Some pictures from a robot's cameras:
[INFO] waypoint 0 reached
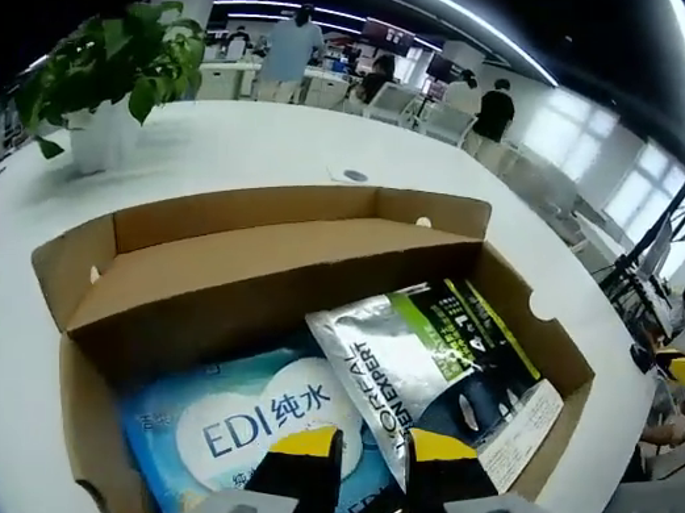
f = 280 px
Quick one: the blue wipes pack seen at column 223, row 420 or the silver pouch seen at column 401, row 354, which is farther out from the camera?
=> silver pouch
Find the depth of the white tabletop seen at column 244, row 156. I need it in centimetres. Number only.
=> 43.0
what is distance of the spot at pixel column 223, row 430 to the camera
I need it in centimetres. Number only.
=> 11.4
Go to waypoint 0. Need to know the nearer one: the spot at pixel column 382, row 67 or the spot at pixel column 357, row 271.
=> spot at pixel column 357, row 271
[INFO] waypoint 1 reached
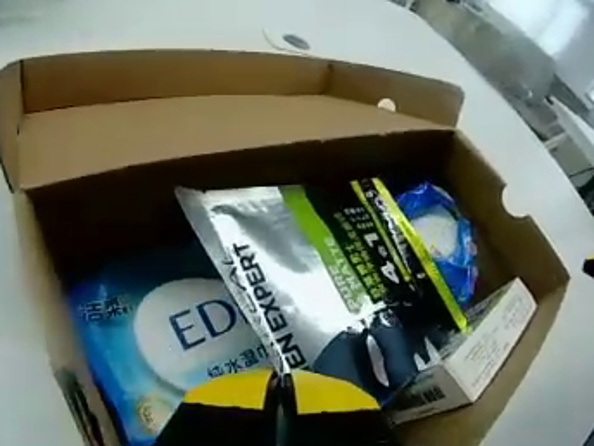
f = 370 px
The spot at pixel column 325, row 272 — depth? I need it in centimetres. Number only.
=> 15.8
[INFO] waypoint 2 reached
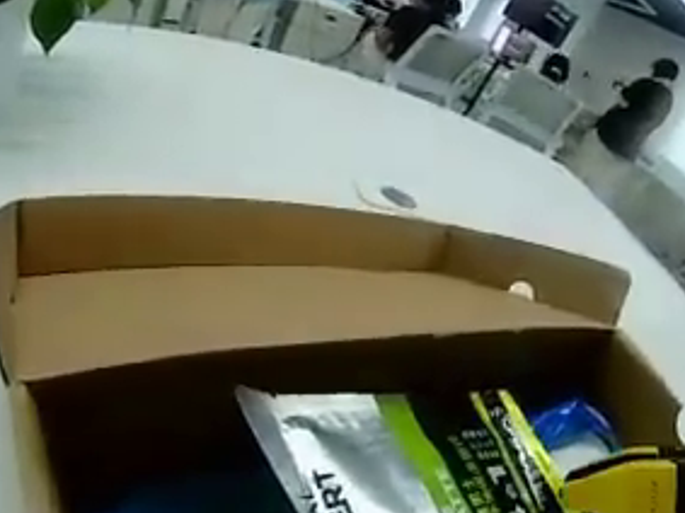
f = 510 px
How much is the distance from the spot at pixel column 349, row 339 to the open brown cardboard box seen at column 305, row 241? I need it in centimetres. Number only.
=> 15.5
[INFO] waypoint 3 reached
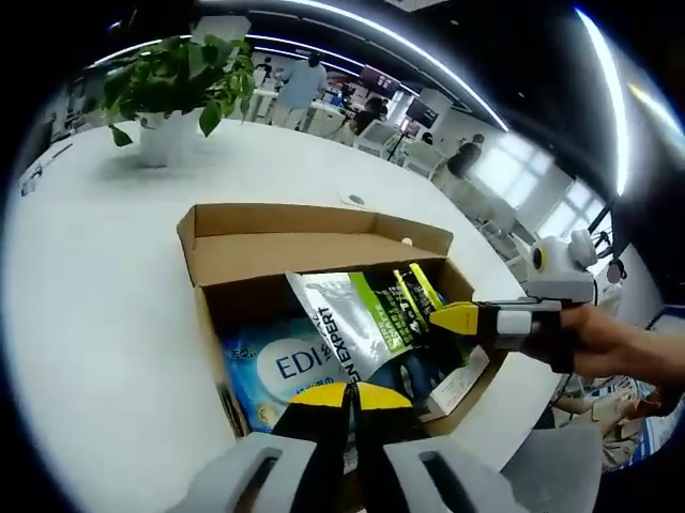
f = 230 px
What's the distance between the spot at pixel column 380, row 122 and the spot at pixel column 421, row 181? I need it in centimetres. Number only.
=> 156.7
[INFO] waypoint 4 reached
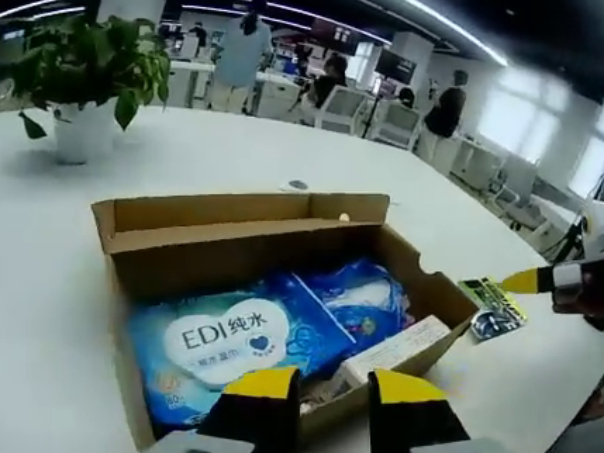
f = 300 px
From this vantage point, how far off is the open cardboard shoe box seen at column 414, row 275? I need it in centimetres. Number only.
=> 30.3
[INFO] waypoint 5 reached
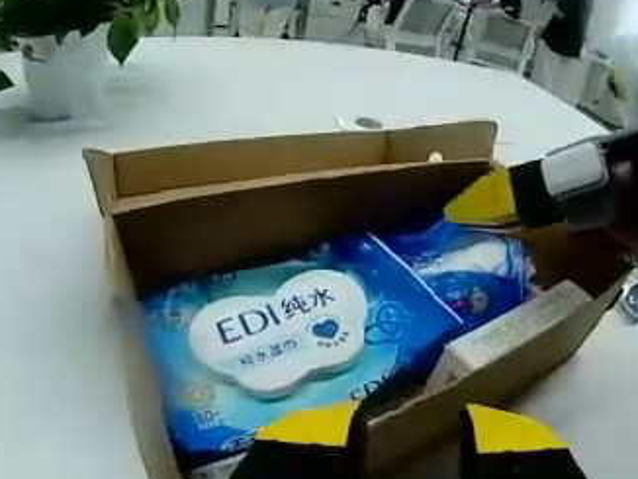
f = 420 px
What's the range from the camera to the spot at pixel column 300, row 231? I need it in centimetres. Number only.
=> 27.5
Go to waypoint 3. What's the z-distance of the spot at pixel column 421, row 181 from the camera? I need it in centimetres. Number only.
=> 106.3
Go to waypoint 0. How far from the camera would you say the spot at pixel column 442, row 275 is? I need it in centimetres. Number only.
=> 21.2
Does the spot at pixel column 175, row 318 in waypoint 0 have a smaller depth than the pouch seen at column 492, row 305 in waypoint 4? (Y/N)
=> Y
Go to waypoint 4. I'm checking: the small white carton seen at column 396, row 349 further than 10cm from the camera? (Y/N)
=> Y
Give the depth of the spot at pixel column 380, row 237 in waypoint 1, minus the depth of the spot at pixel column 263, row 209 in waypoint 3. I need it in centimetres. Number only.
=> -6.9
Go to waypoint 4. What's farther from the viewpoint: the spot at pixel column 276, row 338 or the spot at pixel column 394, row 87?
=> spot at pixel column 394, row 87
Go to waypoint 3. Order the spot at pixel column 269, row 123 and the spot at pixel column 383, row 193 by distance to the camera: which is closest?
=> spot at pixel column 383, row 193
